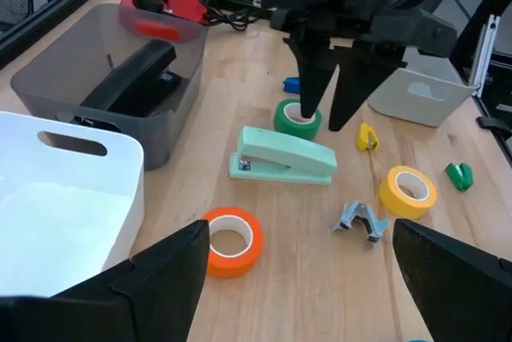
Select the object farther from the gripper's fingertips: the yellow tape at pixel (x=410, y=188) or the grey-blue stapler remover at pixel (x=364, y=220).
yellow tape
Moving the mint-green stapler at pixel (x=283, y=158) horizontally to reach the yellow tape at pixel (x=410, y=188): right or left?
right
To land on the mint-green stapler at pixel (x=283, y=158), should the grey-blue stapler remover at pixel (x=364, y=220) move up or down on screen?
up
